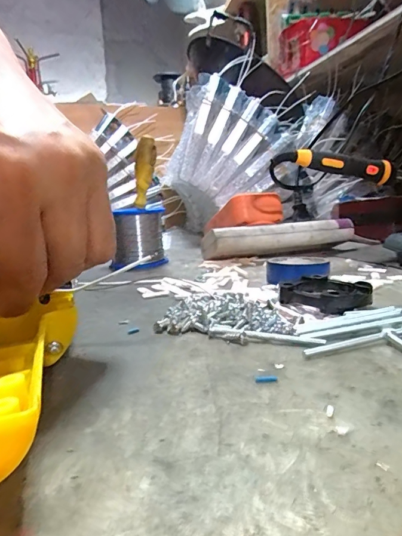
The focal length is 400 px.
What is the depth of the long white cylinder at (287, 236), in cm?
45.0
